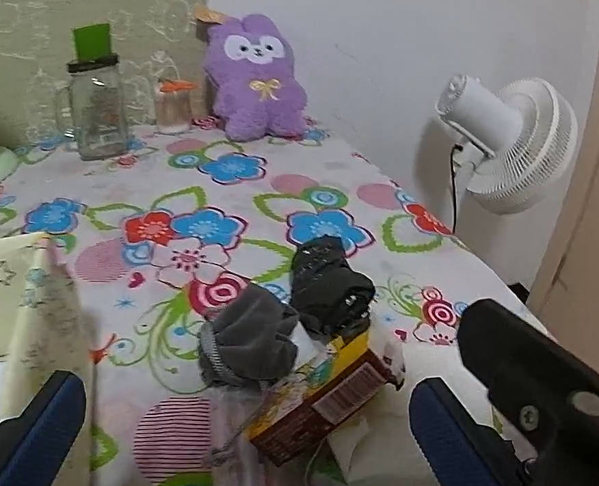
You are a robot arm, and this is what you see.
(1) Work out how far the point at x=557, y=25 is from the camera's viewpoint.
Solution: 32.9 inches
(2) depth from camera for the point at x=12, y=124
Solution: 22.2 inches
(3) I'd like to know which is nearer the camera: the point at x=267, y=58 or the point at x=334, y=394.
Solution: the point at x=334, y=394
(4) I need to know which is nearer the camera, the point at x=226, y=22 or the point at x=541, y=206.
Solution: the point at x=226, y=22
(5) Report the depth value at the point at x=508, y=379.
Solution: 3.0 inches
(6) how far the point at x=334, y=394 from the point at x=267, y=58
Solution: 20.9 inches
